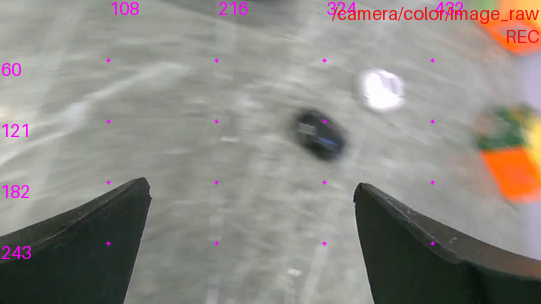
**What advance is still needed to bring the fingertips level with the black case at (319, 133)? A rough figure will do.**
Something like 148 millimeters.

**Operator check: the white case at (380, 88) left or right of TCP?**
From what I can see, right.

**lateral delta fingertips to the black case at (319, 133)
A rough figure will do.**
It comes to 55 millimeters right.

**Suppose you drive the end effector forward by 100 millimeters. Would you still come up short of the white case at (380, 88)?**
yep

